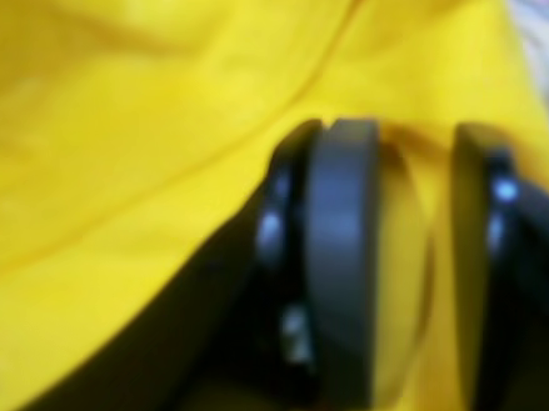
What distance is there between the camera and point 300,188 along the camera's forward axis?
10.0 centimetres

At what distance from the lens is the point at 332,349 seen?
98mm

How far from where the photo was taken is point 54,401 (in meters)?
0.069

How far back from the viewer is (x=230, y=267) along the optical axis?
0.087m

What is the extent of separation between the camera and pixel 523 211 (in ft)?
0.289

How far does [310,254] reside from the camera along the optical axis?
95 mm

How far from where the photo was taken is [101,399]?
0.069 meters

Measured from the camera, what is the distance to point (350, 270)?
0.094m
